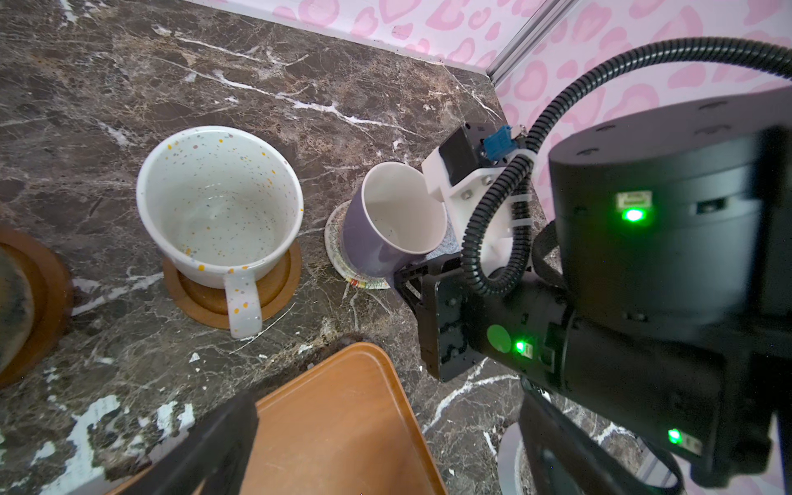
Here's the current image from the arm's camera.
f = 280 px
Check the distance from my fingertips to the brown coaster at (274, 291).
1. 0.05m 2. 0.10m 3. 0.19m
Answer: 3. 0.19m
Compute the lateral displacement of the cream woven coaster at (336, 239) from the center of the fingertips.
1. 0.05m right 2. 0.05m left
Answer: 2. 0.05m left
Sideways adjustment for the speckled white cup at (219, 201)?
1. 0.14m left 2. 0.14m right
Answer: 1. 0.14m left
Estimate how much forward motion is left before the fingertips draw level with the speckled white cup at (219, 201).
1. 0.26m 2. 0.18m 3. 0.54m 4. 0.37m
Answer: 2. 0.18m
After going 0.1m forward, am I still short of the cream woven coaster at (336, 239)?
1. No 2. Yes
Answer: 2. Yes
